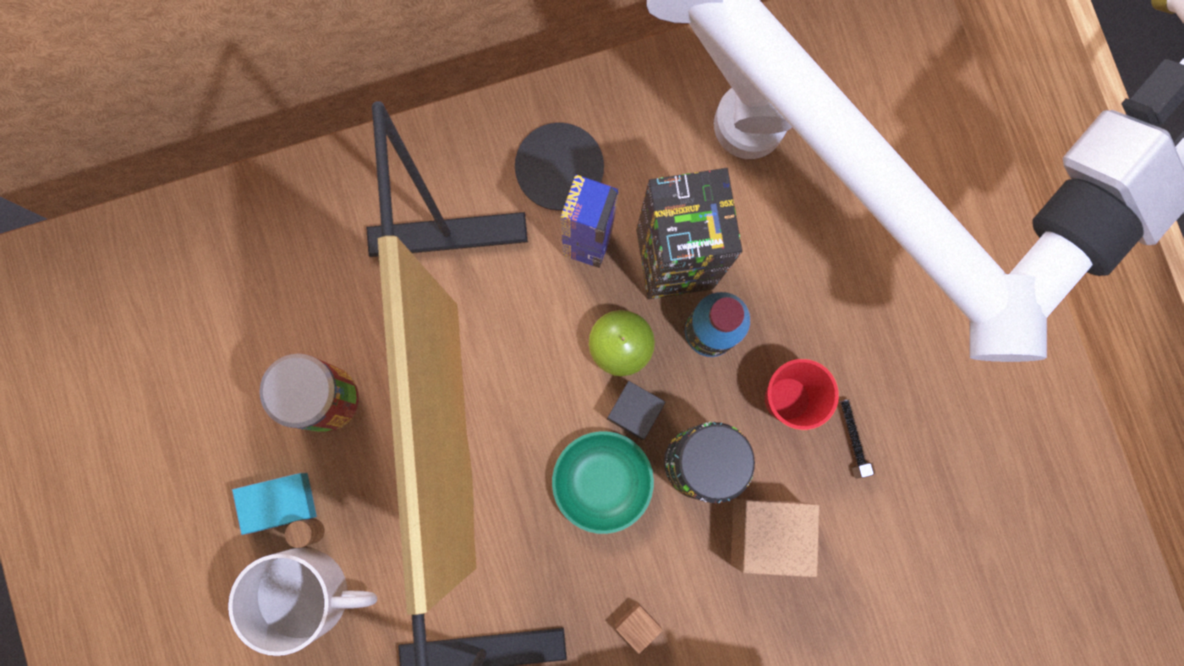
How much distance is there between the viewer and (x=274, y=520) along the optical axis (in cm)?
106.7

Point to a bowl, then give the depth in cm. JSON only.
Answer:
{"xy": [602, 483], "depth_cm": 110.2}

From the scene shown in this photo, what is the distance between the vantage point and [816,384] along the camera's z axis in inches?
42.73

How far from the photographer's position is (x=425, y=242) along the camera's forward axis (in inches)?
44.10

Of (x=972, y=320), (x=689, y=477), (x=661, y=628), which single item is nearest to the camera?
(x=972, y=320)

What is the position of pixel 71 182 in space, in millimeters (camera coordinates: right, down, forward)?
(-651, -189, 1399)

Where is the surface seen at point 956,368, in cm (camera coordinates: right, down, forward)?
(36.6, 3.6, 112.5)

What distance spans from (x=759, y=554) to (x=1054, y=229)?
0.383 metres

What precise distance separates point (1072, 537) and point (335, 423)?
28.73 inches

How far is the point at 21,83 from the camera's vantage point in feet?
3.655

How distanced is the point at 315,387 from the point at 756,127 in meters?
0.473

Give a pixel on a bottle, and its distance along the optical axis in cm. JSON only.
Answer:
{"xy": [717, 324], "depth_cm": 100.0}

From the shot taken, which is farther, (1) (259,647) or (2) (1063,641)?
(2) (1063,641)

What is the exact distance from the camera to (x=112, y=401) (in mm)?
1108

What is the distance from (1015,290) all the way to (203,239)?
769 mm

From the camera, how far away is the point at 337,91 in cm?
138.7

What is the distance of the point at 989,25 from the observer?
111.3 centimetres

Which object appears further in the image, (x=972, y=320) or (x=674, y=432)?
(x=674, y=432)

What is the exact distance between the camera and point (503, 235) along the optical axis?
1.122 metres
